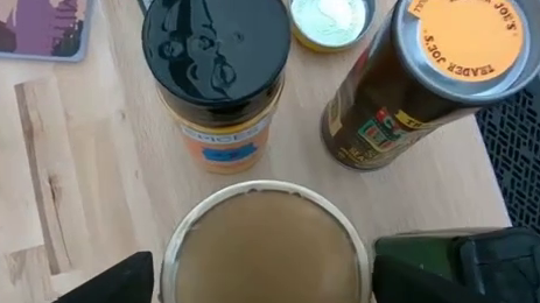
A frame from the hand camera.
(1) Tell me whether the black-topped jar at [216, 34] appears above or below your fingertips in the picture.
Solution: In the picture, the black-topped jar at [216, 34] is above the fingertips.
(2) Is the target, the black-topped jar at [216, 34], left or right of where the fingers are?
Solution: Pretty sure it's left.
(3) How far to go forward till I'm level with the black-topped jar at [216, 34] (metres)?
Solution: 0.025 metres more.
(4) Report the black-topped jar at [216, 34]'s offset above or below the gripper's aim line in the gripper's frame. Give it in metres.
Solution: It's 0.064 metres up.
